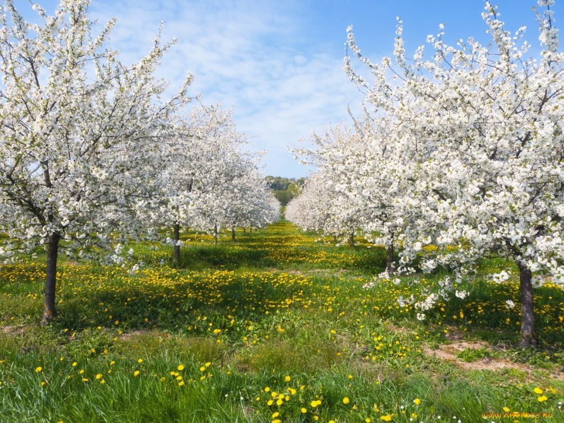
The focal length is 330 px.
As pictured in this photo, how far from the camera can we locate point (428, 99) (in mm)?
6500

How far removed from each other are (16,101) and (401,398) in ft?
28.2

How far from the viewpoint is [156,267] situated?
1405 centimetres

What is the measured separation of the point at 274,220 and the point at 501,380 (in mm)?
61272

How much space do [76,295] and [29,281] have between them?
295cm

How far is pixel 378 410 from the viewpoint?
3.46 meters

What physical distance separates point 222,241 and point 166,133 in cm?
2213

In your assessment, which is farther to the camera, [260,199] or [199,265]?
[260,199]

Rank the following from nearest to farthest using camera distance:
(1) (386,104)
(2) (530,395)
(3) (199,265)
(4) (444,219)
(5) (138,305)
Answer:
(2) (530,395), (4) (444,219), (1) (386,104), (5) (138,305), (3) (199,265)

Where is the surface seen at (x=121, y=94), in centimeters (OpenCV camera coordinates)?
(-353, -258, 729)

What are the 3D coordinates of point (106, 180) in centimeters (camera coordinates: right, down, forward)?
(-373, -66, 703)

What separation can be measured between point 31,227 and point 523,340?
10.2 meters

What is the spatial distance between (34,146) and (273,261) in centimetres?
1144

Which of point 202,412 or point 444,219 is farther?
point 444,219

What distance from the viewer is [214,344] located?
600 centimetres

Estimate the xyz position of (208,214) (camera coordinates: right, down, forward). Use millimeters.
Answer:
(-3577, 151, 16094)

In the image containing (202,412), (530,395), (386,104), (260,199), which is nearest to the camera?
(202,412)

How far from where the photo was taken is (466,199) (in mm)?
5266

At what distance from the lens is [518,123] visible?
5562mm

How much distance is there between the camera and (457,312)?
7.98 meters

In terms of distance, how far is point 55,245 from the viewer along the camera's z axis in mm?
7637

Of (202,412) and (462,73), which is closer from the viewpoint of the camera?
(202,412)

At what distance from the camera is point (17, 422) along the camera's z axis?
11.0ft
